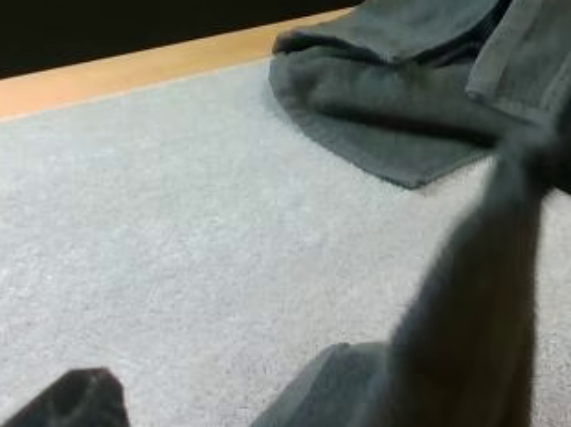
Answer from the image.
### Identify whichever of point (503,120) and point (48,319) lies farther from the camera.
point (503,120)

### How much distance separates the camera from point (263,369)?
roughly 54.3 cm

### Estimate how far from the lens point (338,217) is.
roughly 64.6 cm

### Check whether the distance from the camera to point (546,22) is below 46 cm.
no

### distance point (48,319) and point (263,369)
roughly 11.2 cm

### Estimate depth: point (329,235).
roughly 63.1 cm

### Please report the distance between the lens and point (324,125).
roughly 72.0 cm

